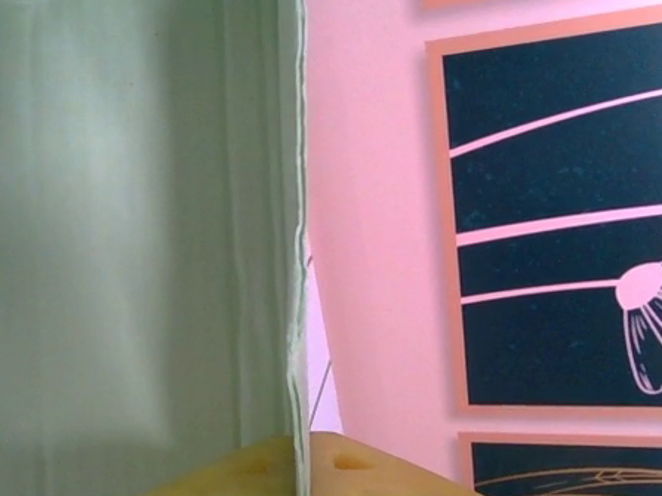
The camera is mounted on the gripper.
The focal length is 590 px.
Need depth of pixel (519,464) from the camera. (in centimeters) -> 55.9 cm or so.
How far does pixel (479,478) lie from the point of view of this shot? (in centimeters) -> It's about 57.3 cm away.
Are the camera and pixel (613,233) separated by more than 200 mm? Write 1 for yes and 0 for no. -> 1
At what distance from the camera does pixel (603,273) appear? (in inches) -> About 18.5 in from the camera.
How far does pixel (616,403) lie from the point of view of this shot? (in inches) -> 20.3 in.
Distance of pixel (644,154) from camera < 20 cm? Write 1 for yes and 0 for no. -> 0
